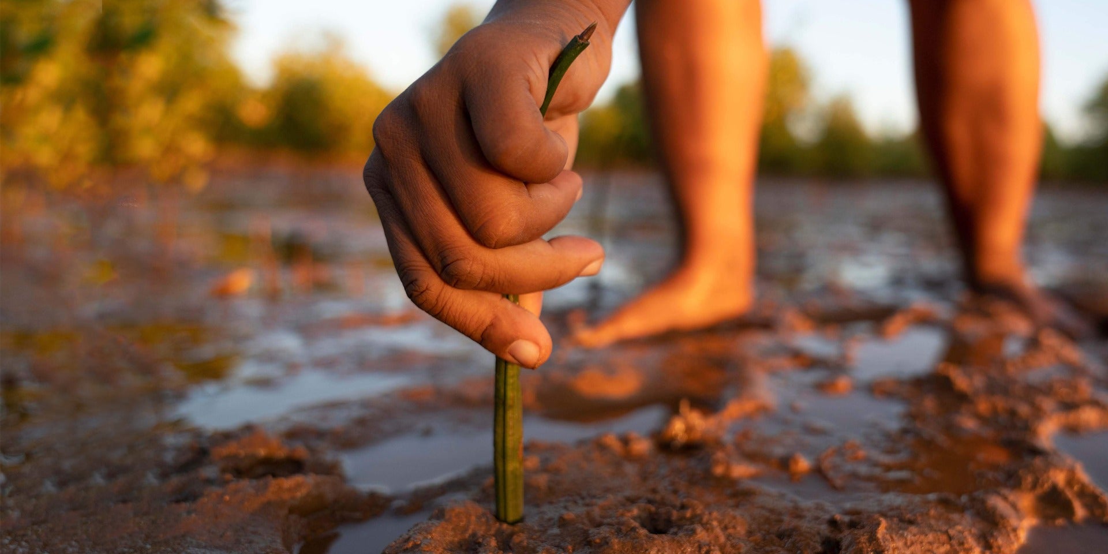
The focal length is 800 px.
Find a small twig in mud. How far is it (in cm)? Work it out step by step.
Location: (505, 368)
Edges: (497, 514), (594, 22)
Size in pixels = √((594 - 497)² + (514 - 22)²) = 501 px
Real size ≈ 23.0 cm
Distance = focal length × real size / size in pixels = 800 × 23.0 / 501 = 36.7 cm
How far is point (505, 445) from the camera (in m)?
0.368
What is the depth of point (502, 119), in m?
0.323
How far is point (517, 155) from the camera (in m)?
0.327
